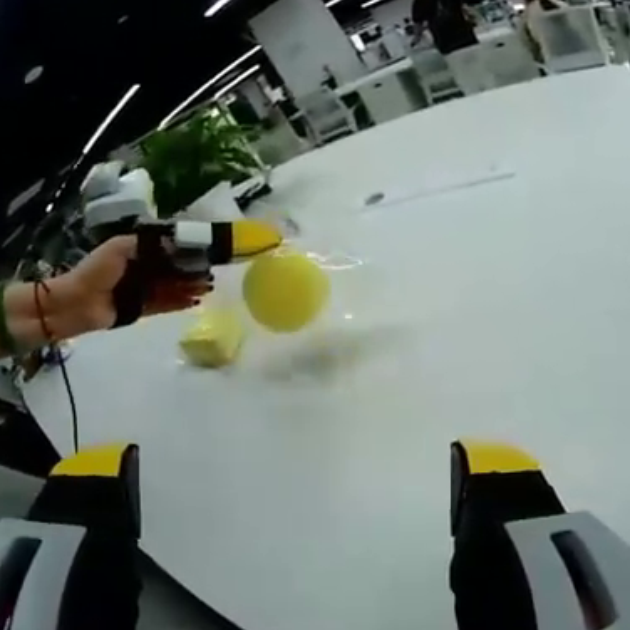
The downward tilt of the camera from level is 33°.
